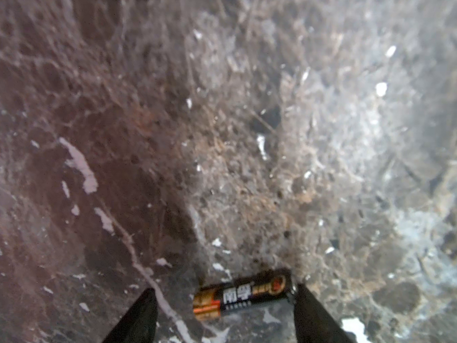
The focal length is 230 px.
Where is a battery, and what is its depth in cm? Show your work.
Location: (220, 299)
Edges: (192, 305), (294, 283)
Apparent size = √((294 - 192)² + (305 - 283)²) = 104 px
Real size ≈ 4.4 cm
Depth = focal length × real size / apparent size = 230 × 4.4 / 104 = 9.7 cm
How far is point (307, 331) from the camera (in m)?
0.081
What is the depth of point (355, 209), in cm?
7.5
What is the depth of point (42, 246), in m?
0.105
